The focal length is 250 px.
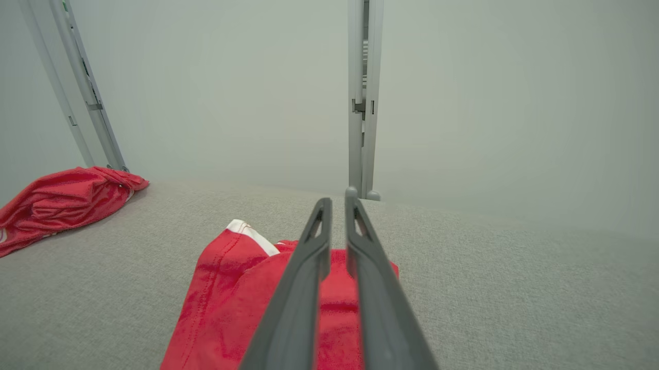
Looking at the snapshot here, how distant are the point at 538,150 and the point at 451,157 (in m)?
0.184

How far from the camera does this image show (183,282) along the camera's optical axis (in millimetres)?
280

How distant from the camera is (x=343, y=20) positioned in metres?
0.607

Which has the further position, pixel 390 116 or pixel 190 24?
pixel 190 24

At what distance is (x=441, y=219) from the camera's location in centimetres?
39.4

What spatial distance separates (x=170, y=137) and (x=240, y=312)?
93.2cm

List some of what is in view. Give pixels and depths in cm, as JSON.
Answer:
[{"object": "folded red garment", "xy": [226, 298], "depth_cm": 20.8}]

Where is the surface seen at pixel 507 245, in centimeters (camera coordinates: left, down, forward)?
(-23.4, 8.2, 32.8)

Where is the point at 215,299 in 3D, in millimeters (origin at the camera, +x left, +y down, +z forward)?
(94, 97, 210)

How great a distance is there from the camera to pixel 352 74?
0.654 meters

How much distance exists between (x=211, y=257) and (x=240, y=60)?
2.221ft

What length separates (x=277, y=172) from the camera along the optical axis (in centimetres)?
84.6

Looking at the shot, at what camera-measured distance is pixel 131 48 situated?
81.9 cm

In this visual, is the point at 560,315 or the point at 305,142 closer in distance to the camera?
the point at 560,315

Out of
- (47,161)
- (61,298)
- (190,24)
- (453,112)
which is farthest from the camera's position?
(47,161)

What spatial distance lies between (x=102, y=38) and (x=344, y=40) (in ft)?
2.806

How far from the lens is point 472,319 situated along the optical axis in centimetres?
23.0

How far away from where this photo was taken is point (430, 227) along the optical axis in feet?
1.216
